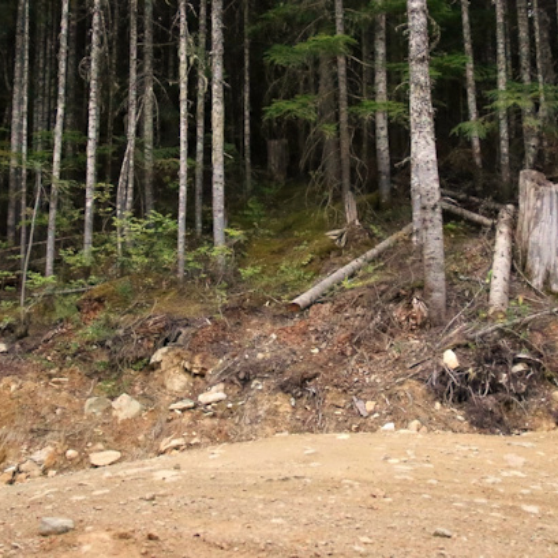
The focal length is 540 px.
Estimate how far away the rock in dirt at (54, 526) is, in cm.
290.3
